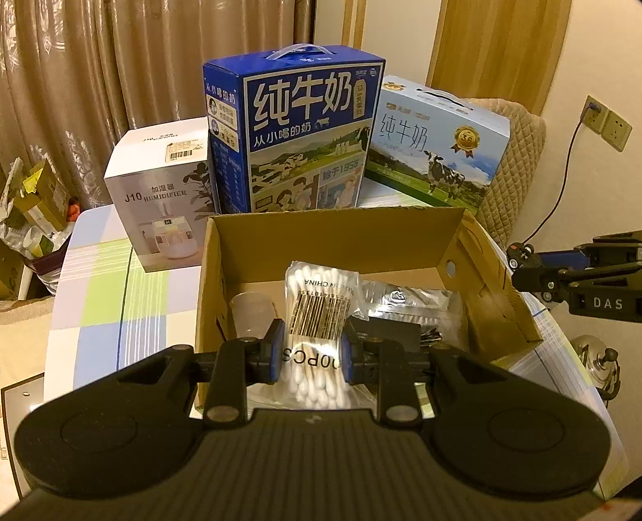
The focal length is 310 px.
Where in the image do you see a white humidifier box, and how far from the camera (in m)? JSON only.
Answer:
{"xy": [165, 198], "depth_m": 0.332}

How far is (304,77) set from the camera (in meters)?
0.292

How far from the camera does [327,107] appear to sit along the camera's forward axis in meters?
0.343

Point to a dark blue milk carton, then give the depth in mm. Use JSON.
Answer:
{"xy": [300, 136], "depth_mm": 348}

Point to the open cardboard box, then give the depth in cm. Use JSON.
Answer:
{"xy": [329, 235], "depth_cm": 37.5}

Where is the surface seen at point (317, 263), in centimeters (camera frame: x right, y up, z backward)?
(-0.4, -0.4, -41.6)

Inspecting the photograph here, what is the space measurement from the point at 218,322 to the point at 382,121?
45.1 centimetres

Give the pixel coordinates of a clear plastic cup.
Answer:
(252, 316)

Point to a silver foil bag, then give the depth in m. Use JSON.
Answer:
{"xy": [407, 298], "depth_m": 0.366}

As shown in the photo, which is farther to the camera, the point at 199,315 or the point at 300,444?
the point at 199,315

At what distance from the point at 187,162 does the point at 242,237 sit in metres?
0.110

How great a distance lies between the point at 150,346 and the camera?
344mm

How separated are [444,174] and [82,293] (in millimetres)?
662

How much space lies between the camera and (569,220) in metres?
0.717

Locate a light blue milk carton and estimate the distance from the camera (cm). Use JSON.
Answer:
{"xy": [440, 149], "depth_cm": 49.9}

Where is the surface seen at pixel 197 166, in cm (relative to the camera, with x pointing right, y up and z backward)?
(-14.0, 10.6, -31.5)

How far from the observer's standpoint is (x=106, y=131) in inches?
40.77

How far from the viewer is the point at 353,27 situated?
0.719 m

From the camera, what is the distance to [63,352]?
0.998 feet

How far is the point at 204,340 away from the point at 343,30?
3.168 feet

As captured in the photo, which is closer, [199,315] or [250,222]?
[199,315]

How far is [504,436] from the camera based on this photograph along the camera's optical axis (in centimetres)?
4.7

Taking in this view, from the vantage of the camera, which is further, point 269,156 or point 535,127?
point 535,127
